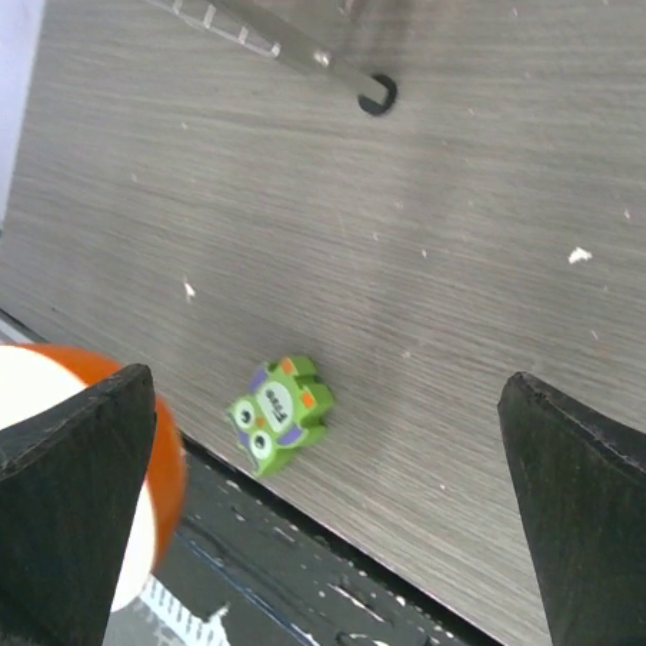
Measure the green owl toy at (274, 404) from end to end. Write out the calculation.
True span: about 5.3 cm
Endpoints: (256, 373), (299, 446)
Span in the image = sqrt((299 - 256)^2 + (446 - 373)^2) = 85 px
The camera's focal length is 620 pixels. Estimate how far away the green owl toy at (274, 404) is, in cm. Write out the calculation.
Distance from the camera = focal length * true span / span in the image = 620 * 5.3 / 85 = 38.7 cm
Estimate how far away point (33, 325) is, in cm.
59.8
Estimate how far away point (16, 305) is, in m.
0.621
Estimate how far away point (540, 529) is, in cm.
12.1
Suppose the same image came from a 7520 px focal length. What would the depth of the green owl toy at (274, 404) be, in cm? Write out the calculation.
Distance from the camera = focal length * true span / span in the image = 7520 * 5.3 / 85 = 468.9 cm
